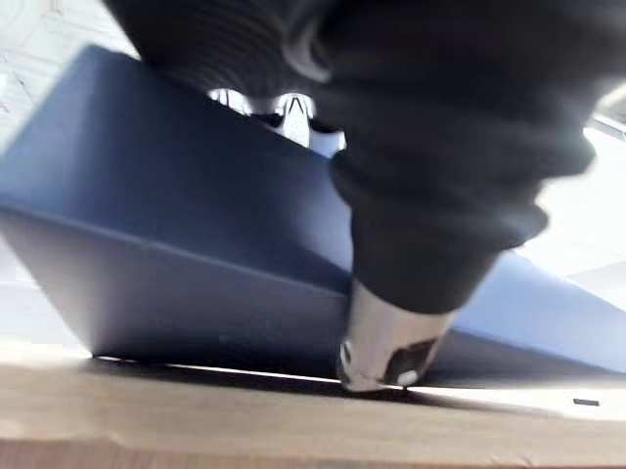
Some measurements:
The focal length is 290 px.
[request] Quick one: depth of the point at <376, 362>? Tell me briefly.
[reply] About 9.1 cm from the camera.
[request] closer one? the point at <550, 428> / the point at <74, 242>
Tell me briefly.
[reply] Should be the point at <74, 242>.
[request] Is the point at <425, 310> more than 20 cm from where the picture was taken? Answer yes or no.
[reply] No
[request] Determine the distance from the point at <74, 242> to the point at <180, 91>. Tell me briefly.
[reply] Somewhere around 4.9 cm.
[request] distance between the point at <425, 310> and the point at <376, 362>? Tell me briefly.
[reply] 2.6 cm or so.
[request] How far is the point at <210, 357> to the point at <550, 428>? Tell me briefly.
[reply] About 13.2 cm, straight-line.
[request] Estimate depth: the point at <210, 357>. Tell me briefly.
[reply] Roughly 13.1 cm.
